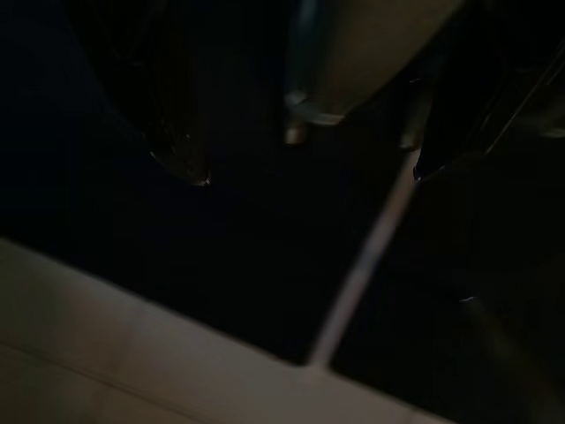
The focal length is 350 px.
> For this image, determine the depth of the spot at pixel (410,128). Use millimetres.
Approximately 535 mm.
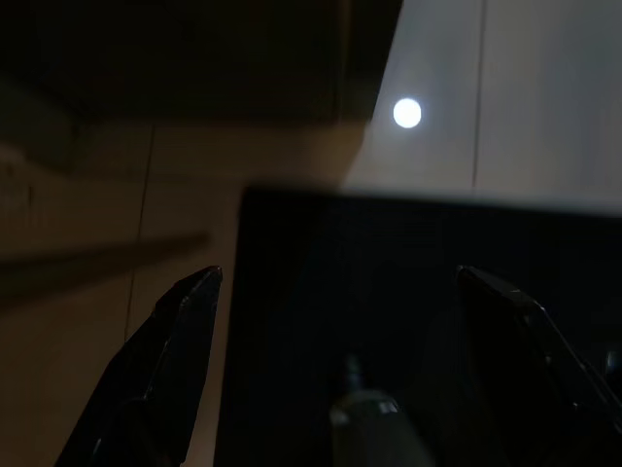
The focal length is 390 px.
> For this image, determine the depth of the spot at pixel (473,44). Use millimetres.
Approximately 660 mm.
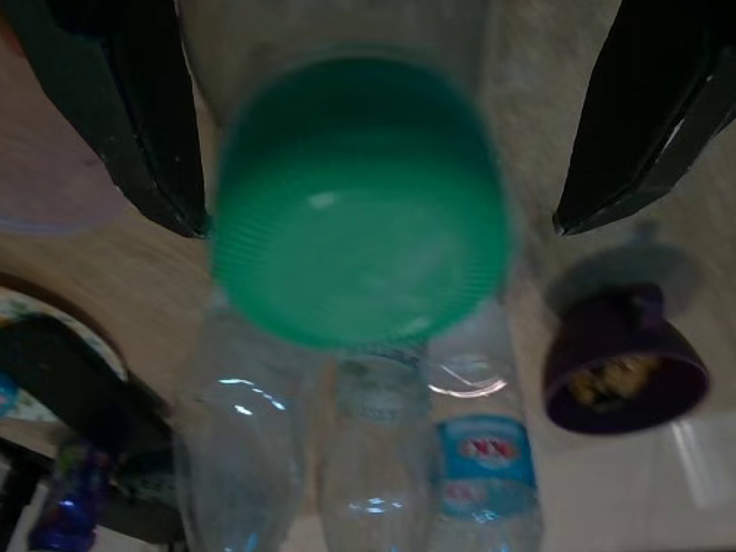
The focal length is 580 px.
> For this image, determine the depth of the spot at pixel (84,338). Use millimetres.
Approximately 422 mm.
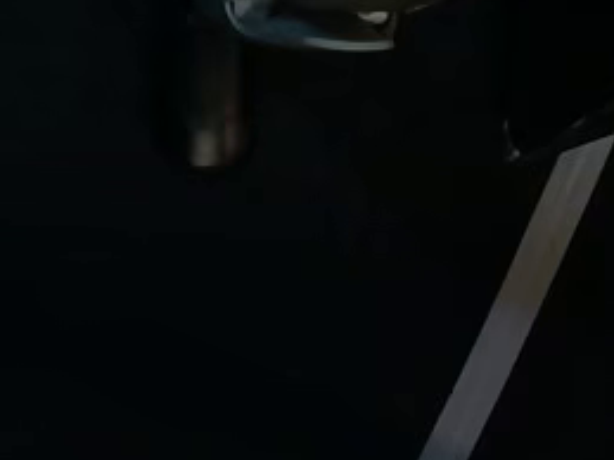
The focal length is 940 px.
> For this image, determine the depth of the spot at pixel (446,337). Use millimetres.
Approximately 591 mm.
